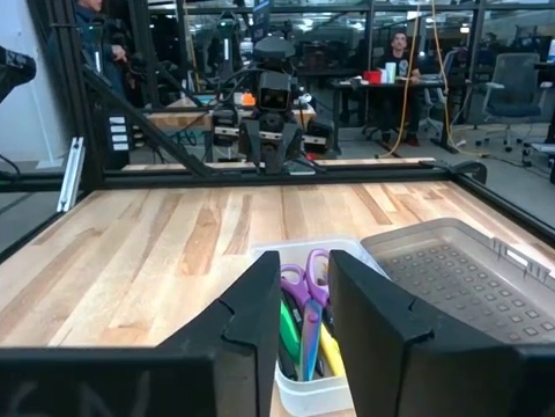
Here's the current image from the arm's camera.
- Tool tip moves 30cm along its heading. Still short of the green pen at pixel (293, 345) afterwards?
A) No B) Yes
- A
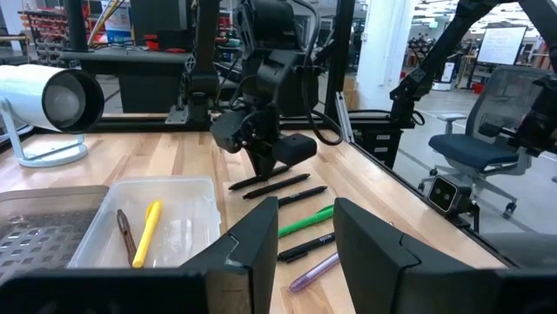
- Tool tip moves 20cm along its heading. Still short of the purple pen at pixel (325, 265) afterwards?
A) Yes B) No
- B
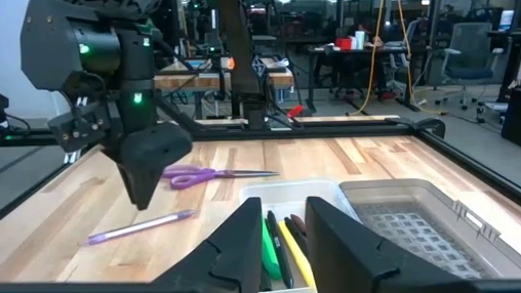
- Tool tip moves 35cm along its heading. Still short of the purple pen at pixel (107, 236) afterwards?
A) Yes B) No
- B
